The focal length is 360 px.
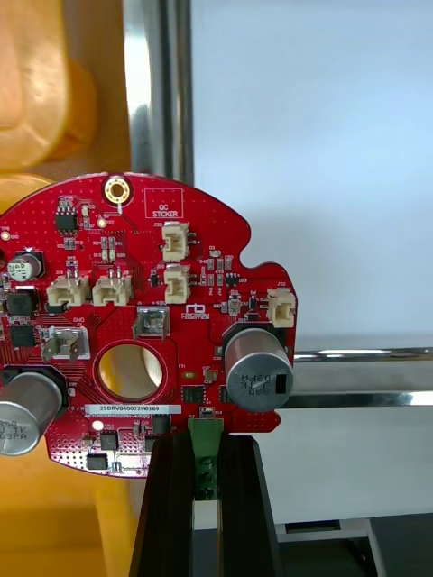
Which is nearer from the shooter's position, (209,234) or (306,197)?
(209,234)

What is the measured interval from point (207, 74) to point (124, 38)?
0.04 meters

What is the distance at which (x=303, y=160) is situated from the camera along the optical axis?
0.630 feet

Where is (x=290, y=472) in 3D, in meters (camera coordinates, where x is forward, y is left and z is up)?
(0.265, -0.062, -0.146)

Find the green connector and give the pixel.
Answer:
(205, 470)

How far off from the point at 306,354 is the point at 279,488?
0.12 m

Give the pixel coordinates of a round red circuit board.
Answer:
(145,306)

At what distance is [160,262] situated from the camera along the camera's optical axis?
0.10 metres

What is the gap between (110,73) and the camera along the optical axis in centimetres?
17.7

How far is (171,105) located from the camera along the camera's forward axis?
177 millimetres

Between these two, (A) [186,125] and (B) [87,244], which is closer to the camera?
(B) [87,244]

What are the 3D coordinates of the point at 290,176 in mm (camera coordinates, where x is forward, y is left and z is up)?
(194, -46, 57)

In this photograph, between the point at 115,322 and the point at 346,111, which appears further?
the point at 346,111

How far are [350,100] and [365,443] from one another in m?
0.23

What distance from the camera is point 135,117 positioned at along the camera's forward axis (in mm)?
169

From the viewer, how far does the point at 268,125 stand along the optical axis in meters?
0.19

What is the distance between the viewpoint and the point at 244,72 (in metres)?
0.18

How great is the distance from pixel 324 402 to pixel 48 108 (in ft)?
0.67

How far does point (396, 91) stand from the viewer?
18.3 centimetres
